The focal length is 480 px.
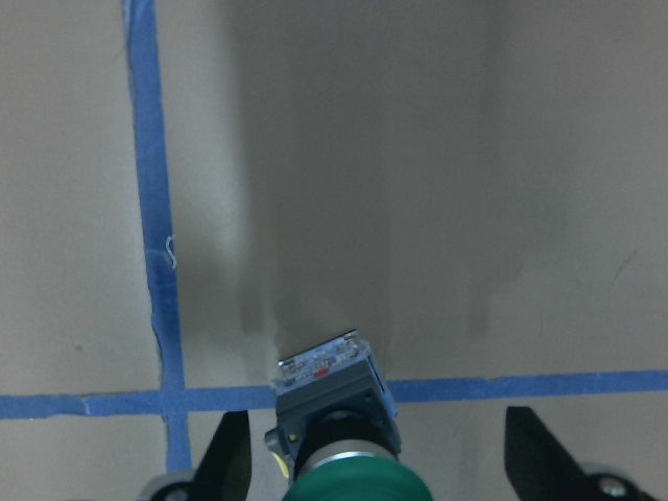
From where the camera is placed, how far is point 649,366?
0.198 metres

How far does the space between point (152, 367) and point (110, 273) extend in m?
0.038

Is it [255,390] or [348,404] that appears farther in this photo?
[255,390]

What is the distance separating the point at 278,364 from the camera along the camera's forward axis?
183 mm

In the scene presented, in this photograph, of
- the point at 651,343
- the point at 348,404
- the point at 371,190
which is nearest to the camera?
the point at 348,404

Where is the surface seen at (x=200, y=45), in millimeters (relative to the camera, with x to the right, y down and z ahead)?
(-43, -65, 152)

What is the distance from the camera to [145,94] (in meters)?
0.154

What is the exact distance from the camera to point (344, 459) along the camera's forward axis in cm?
11.3

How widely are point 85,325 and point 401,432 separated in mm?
127

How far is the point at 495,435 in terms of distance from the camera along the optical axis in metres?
0.200

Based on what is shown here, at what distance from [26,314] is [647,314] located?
233mm

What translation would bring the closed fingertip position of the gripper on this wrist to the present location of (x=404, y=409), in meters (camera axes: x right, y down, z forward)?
(0.014, 0.005, 0.032)

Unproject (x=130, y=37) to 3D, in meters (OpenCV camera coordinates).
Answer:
(-0.064, -0.067, 0.150)

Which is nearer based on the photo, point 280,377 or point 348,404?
point 348,404

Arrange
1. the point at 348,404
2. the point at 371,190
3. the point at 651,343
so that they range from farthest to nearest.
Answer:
the point at 651,343, the point at 371,190, the point at 348,404

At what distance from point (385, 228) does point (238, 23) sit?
0.082 meters

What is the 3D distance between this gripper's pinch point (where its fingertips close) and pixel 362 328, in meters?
0.036

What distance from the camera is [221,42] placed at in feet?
0.500

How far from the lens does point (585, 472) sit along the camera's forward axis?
0.365 feet

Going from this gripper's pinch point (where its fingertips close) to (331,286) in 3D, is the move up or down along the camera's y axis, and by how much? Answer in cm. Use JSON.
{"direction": "up", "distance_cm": 4.5}

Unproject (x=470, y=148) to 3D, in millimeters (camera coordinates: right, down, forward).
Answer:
(46, -36, 168)

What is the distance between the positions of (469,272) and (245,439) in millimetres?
97

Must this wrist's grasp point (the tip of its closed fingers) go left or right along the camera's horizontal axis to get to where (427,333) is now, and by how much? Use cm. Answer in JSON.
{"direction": "right", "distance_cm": 2.2}

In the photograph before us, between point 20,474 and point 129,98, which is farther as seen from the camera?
point 20,474

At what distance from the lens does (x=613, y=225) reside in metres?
0.180

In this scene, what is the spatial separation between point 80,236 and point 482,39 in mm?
149

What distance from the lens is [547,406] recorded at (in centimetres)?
19.8
